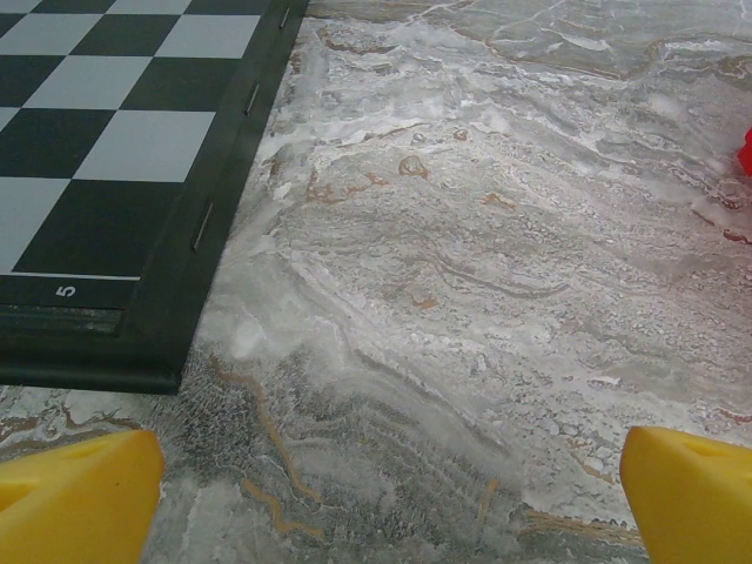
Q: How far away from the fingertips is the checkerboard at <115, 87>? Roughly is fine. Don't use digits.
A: one hundred eighty-eight millimetres
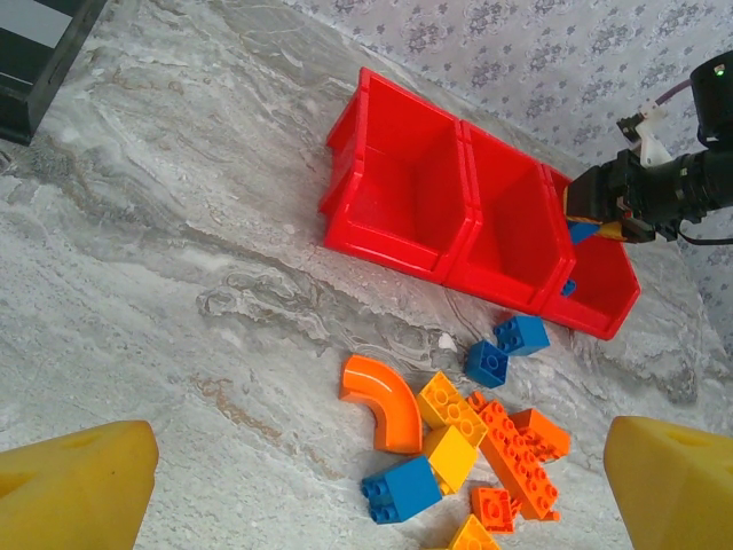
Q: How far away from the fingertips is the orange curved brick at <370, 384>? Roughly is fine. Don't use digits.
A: two hundred fifty-six millimetres
